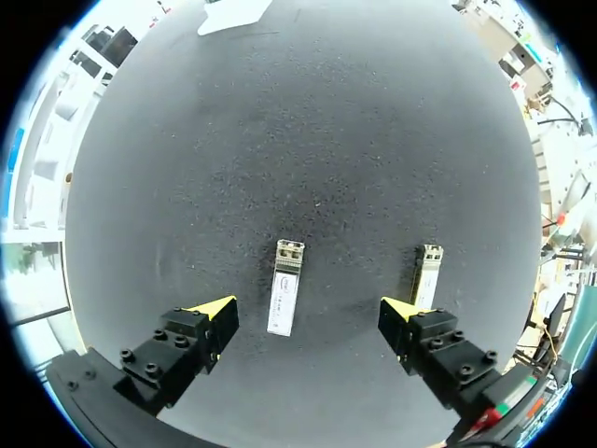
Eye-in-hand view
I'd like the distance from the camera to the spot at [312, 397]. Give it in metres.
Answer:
0.109 m or so.
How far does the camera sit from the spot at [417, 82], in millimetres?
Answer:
114 mm from the camera.
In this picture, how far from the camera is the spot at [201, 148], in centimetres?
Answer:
That's 11.6 cm.
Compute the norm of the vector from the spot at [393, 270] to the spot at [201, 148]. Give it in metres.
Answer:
Close to 0.152 m.
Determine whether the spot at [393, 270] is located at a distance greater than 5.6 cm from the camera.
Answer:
Yes
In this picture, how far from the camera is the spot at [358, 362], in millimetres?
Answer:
That's 109 mm.
